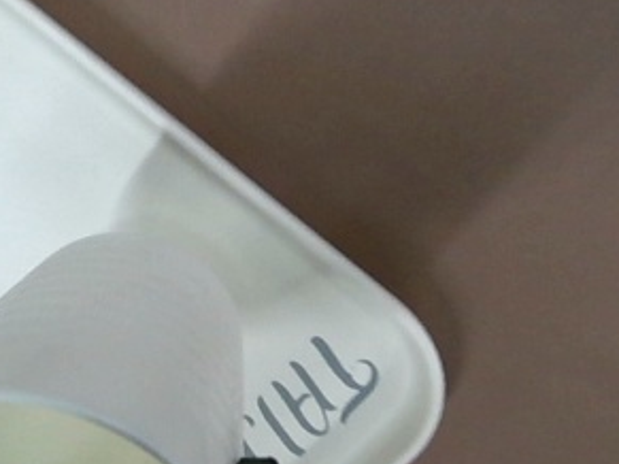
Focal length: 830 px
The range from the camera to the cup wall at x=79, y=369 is 5.3 inches.
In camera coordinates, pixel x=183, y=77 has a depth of 8.8 inches.
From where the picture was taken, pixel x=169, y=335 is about 6.2 inches away.
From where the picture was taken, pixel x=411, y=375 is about 9.5 inches away.
